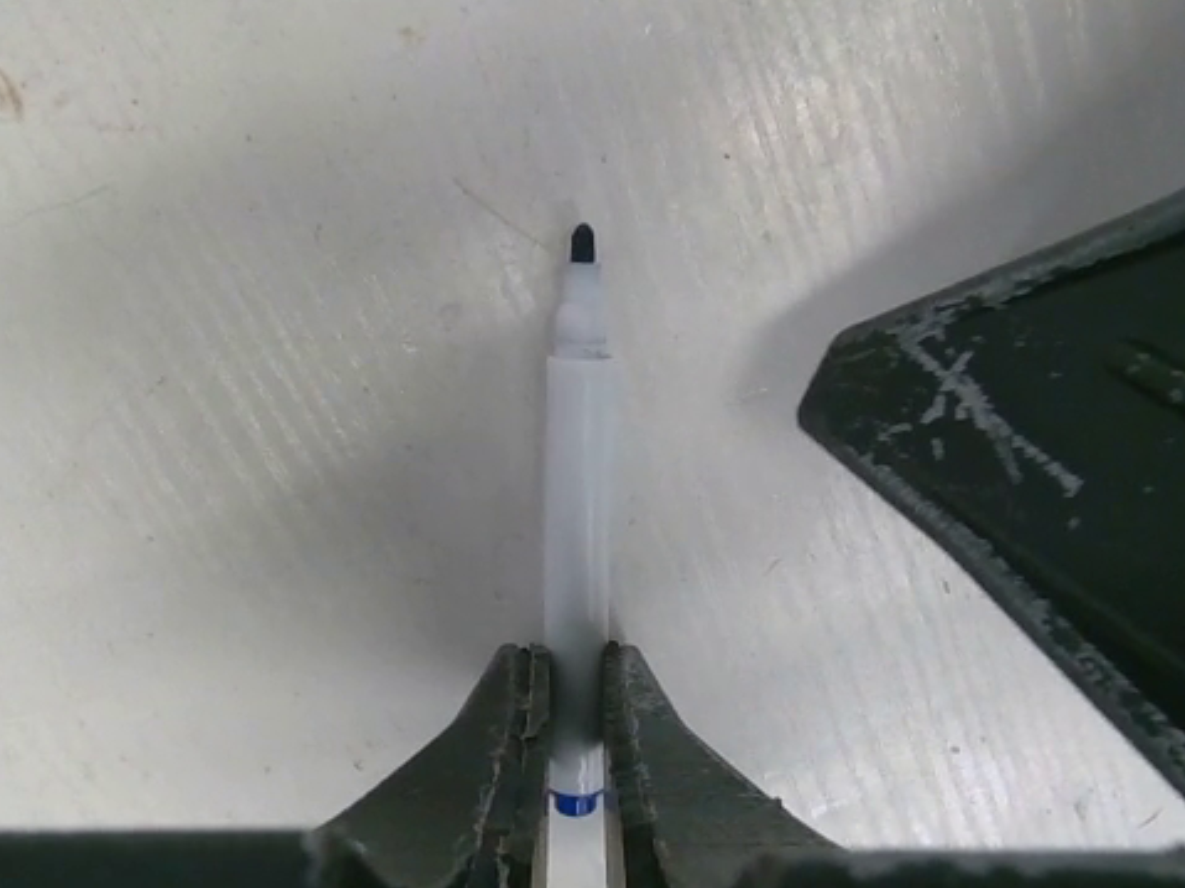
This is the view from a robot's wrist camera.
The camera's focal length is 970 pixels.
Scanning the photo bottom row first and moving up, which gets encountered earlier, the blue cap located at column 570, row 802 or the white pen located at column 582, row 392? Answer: the blue cap
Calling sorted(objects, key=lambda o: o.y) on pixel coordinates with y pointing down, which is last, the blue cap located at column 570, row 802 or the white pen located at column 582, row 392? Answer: the blue cap
